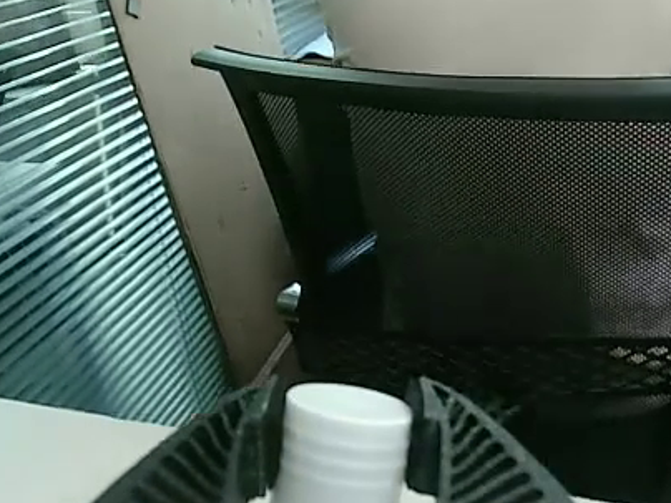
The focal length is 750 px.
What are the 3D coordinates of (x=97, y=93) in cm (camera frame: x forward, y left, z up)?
(108.8, 33.6, 22.2)

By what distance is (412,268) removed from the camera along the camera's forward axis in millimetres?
755

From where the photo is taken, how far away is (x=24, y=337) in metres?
1.001

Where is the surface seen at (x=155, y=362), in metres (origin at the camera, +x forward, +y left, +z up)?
(1.252, 0.299, -0.185)

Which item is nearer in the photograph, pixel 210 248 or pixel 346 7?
pixel 346 7

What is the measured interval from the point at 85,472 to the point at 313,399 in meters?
0.447

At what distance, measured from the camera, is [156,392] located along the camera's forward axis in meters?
1.261

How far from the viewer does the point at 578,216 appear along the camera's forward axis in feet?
2.104

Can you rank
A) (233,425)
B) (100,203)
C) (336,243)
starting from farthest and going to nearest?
(100,203)
(336,243)
(233,425)

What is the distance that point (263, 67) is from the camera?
0.625 meters

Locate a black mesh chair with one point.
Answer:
(550,214)

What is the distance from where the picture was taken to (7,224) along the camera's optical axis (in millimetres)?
970

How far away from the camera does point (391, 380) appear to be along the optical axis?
0.807 m

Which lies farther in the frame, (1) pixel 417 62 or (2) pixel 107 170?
(2) pixel 107 170

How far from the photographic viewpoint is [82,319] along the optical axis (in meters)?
1.095

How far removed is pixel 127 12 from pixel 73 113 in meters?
0.157

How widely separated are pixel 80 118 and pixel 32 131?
88 mm

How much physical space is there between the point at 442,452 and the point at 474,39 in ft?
1.968
